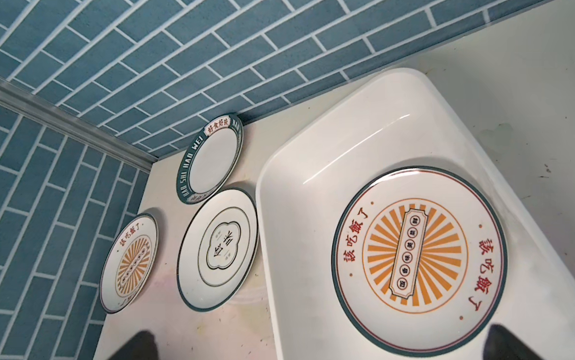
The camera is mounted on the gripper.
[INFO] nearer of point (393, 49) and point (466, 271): Point (466, 271).
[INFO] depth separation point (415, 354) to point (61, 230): 0.42m.
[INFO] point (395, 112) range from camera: 0.41m.
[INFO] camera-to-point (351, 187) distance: 0.43m.
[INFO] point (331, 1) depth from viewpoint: 0.42m.
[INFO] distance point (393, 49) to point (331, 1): 0.12m.
